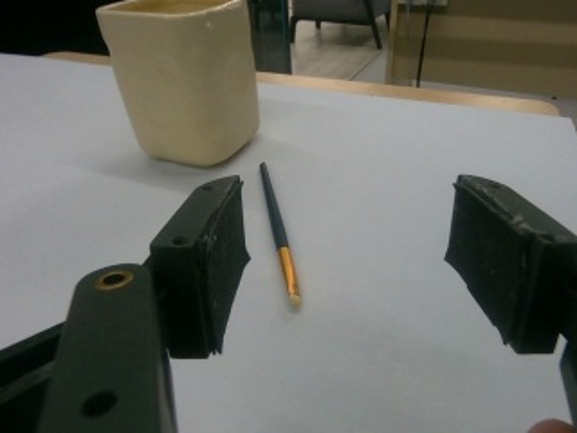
The spot at <415, 55> has a depth from the camera of 56.9 inches.
Between the spot at <298, 224> and the spot at <491, 271>, the object deeper in the scene is the spot at <298, 224>.
In this image, the depth of the spot at <399, 78> is roughly 60.4 inches.
The estimated depth of the spot at <494, 410> from the camera is 5.6 inches.
In this photo, of the spot at <233, 327> and the spot at <0, 128>, the one closer to the camera is the spot at <233, 327>.
Between the spot at <399, 78> and the spot at <233, 327>, the distance is 61.0 inches.
